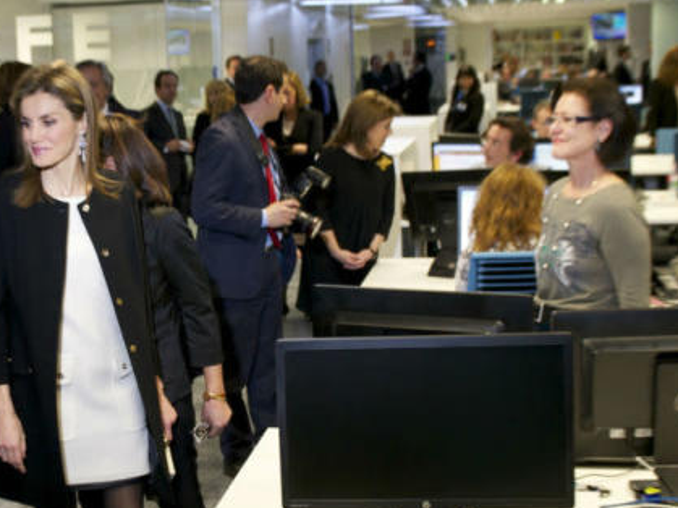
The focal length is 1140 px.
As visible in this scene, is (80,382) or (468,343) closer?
(468,343)

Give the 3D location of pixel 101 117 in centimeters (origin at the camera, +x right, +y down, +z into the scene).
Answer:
(-58, -33, 282)

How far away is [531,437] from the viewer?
7.02 feet

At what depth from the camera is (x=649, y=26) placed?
27871 mm

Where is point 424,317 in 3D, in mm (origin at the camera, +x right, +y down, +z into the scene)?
(193, 145, 2581)

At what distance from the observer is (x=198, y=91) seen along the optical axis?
8.69m

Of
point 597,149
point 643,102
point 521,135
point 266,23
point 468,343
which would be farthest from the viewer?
point 643,102

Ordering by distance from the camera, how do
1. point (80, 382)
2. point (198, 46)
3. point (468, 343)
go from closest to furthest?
point (468, 343) < point (80, 382) < point (198, 46)

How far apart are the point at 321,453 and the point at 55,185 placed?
0.95 meters

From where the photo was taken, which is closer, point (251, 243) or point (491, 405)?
point (491, 405)

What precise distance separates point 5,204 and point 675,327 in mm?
1530

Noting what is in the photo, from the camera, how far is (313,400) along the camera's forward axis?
7.02 ft

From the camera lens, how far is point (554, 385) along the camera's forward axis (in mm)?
2127

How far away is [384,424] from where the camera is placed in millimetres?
2138

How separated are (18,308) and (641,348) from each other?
1.41 m

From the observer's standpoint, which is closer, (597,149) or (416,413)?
(416,413)

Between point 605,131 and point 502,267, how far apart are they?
85 cm

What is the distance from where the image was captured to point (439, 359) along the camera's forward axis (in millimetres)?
2118

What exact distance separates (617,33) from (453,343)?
29.5 meters

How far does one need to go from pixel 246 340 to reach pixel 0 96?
193 cm

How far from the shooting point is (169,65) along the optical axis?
8360 millimetres

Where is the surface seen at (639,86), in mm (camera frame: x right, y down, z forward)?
(4415, -2447, 16997)

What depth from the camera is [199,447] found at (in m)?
5.24
